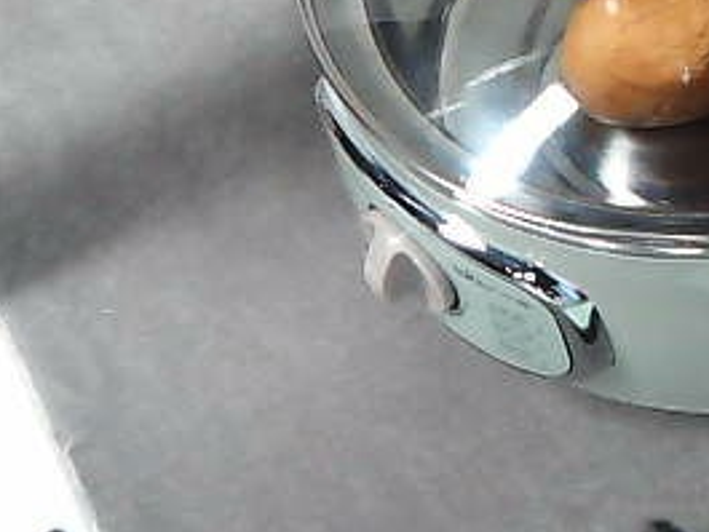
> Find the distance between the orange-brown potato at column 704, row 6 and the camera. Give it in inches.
14.2 in
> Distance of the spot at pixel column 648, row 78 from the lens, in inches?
14.6 in
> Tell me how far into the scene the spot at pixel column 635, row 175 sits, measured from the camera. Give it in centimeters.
41.5 cm
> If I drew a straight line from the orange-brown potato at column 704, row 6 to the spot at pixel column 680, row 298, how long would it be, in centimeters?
10.2 cm
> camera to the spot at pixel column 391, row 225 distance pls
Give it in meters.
0.356 m
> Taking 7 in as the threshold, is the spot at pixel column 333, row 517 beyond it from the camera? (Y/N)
Y
